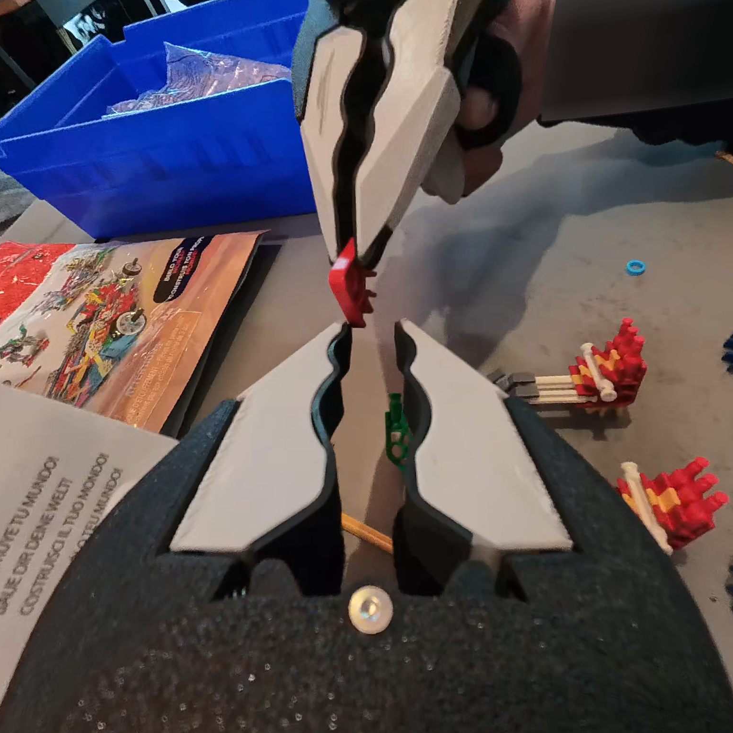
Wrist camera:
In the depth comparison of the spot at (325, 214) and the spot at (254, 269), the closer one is the spot at (325, 214).
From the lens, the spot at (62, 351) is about thirty centimetres away.
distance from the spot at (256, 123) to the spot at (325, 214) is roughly seventeen centimetres
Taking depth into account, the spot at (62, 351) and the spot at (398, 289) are twenty-six centimetres apart.
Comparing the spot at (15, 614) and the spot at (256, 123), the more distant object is the spot at (256, 123).
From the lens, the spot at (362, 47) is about fourteen centimetres away.
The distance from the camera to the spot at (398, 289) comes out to twenty-six centimetres.
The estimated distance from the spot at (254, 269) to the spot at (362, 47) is nineteen centimetres.
